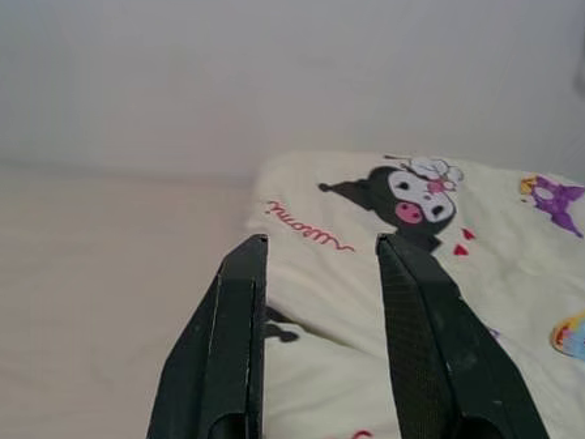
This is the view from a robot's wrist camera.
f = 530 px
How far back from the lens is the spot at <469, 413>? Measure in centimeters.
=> The depth is 6.9 cm.
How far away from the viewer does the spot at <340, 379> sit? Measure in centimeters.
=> I'd estimate 49.8 cm.
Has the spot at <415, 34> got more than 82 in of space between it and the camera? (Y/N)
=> N
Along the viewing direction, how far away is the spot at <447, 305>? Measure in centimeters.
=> Its depth is about 8.4 cm.
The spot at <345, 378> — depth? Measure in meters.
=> Maybe 0.499 m.
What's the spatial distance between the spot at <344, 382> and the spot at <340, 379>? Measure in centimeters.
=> My estimate is 0.4 cm.
